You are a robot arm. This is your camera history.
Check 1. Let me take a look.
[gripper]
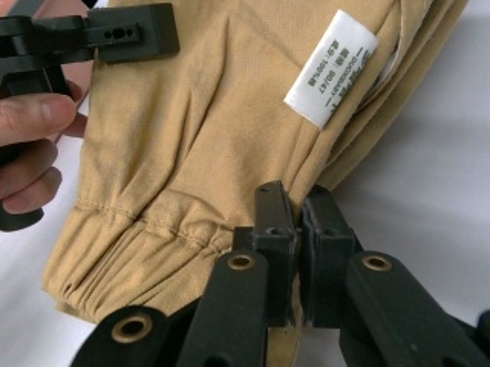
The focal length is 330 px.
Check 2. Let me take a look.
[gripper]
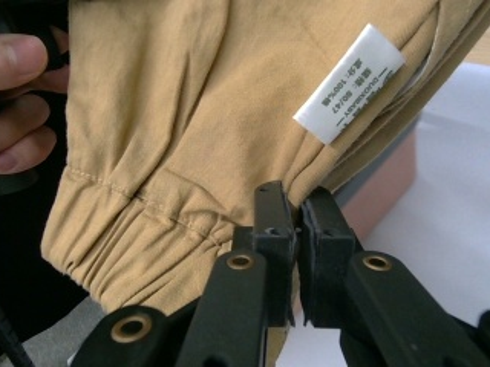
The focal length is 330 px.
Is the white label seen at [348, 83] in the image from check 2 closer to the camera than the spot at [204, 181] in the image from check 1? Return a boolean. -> true
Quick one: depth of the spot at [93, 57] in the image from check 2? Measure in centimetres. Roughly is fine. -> 14 centimeters
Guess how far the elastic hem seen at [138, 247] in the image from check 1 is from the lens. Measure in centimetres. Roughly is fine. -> 13 centimeters
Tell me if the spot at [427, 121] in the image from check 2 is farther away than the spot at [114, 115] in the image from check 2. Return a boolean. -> true
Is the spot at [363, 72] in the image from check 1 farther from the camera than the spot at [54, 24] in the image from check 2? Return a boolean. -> false
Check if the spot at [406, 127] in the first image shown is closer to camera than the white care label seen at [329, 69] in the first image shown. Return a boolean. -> false
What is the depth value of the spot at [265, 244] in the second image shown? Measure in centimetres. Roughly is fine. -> 8 centimeters
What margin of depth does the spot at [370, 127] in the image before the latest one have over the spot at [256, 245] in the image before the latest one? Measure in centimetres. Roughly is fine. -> 3 centimeters
